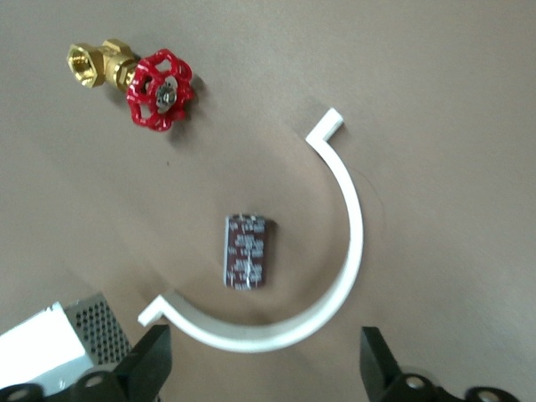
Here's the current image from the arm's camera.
Question: is the dark electrolytic capacitor at x=245, y=230 left or right of the red handwheel at x=158, y=93 in this picture?
Answer: right

Question: Moving the dark electrolytic capacitor at x=245, y=230 toward the red handwheel at x=158, y=93: up or down, as seen in the picture?
Answer: up

